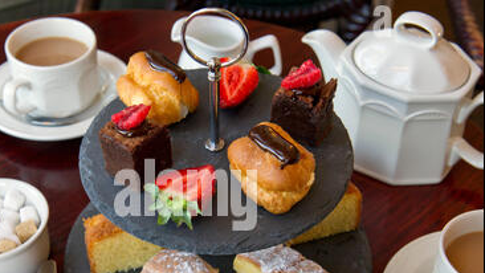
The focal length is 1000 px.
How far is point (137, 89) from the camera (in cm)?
80.1
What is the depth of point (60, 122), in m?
0.987
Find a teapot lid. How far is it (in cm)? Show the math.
Pixel: (412, 57)
Edge pixels: (357, 45), (469, 69)
Apparent span = sqrt((469 - 357)**2 + (69 - 45)**2) = 115 px
Actual span ~ 9.6 cm
Depth = focal length * actual span / apparent span = 1000 * 9.6 / 115 = 83.5 cm
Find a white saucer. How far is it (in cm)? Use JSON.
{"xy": [41, 131], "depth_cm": 97.0}
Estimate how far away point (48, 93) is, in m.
0.967
